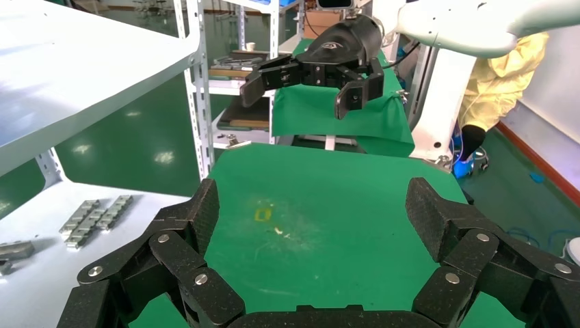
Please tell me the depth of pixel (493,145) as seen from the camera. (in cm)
Roughly 306.0 centimetres from the viewpoint.

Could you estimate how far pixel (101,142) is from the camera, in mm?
About 2550 millimetres.

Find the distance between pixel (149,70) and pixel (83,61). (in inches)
approx 4.1 inches

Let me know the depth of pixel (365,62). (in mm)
It's 349 millimetres away.

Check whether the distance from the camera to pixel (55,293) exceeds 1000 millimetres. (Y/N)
N

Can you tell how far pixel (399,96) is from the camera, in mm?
That's 1363 millimetres.

